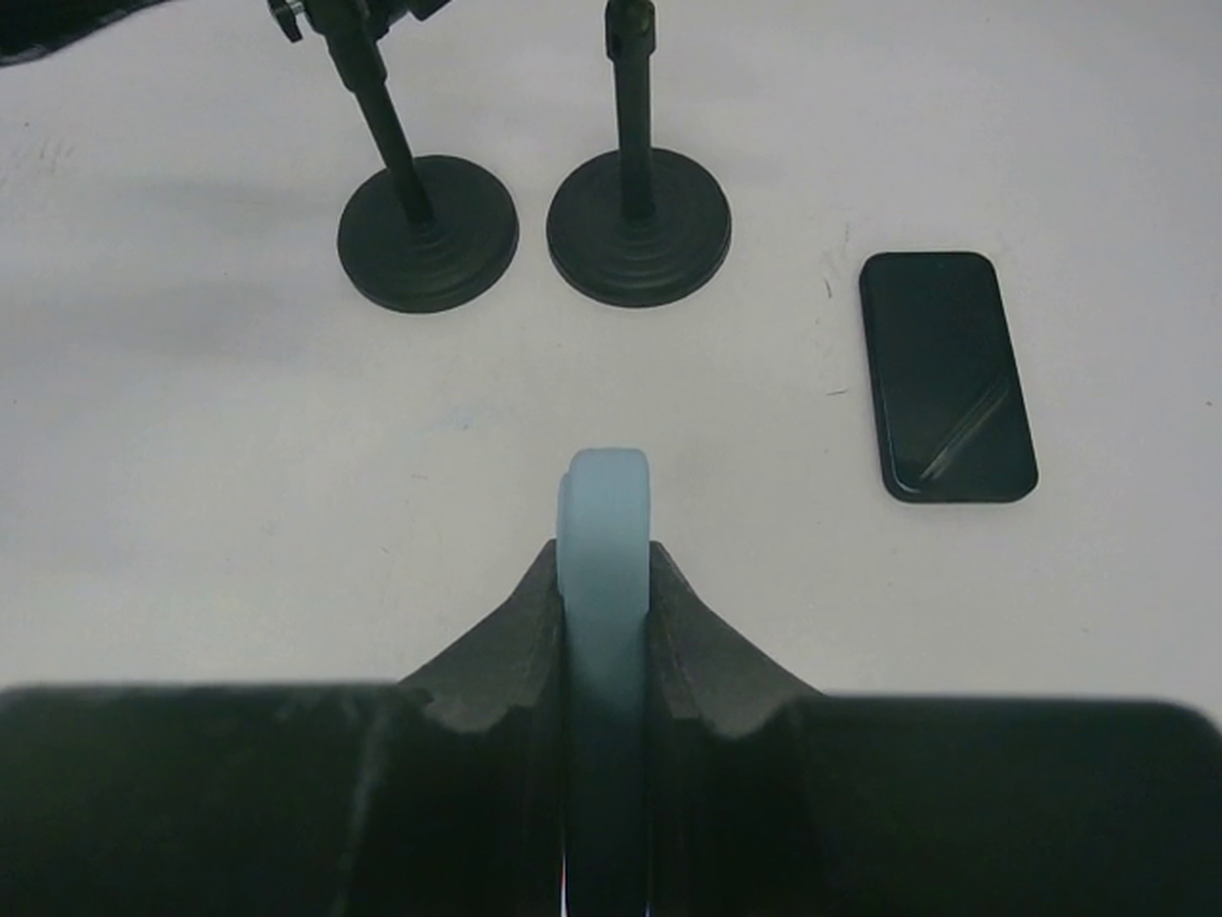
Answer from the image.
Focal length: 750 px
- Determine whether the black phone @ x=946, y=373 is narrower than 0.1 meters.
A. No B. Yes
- B.
